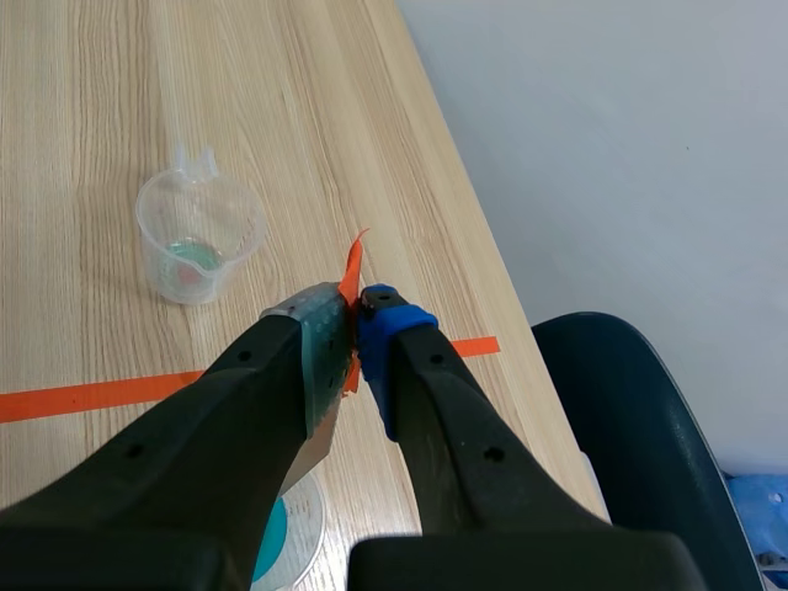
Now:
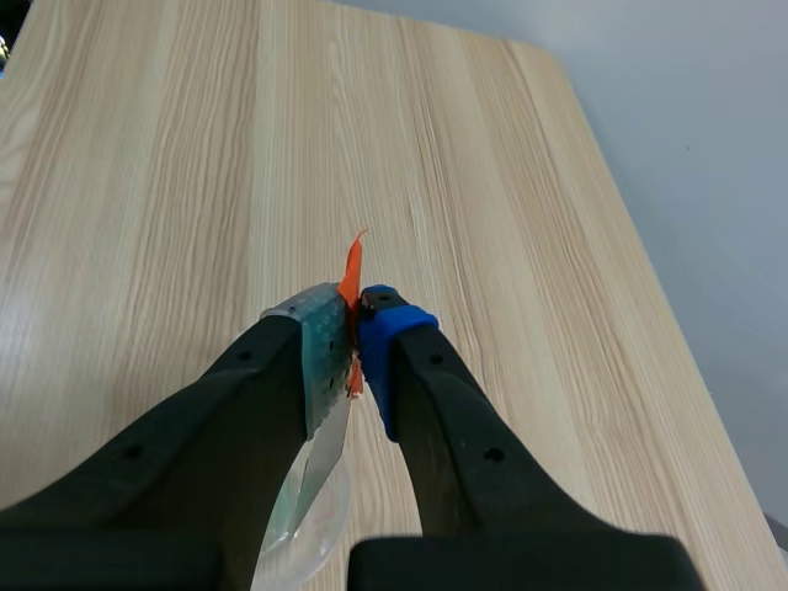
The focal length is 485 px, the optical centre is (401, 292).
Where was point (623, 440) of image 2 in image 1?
[433, 246]
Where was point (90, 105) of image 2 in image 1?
out of view
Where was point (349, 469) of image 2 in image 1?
[254, 250]
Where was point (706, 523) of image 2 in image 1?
[481, 292]
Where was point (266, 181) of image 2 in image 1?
[169, 64]
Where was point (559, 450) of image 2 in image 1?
[391, 248]
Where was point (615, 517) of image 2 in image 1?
[426, 286]
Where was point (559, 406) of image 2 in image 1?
[391, 225]
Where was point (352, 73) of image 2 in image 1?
out of view
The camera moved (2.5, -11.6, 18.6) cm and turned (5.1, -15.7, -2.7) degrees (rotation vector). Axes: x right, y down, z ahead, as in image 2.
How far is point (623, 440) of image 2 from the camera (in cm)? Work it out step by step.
Match in image 1: (433, 246)
Lens distortion: small
With the camera's turn undone = (433, 246) rotated by (-5.1, 15.7, 2.7) degrees = (573, 293)
Shift in y = 293 - 440 = -147 px
Pixels from centre = 293 - 292 = 1 px
Depth = (focal length · move down - pixels from centre · move ahead) / shift = (485 · (-11.6) - 1 · 18.6) / (-147) = (-5626 - 18.6) / (-147) = -5644.6 / (-147) = 38.4 cm
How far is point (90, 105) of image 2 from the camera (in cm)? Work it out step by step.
Match in image 1: out of view, so can't triangulate
Depth ≈ 40.2 cm
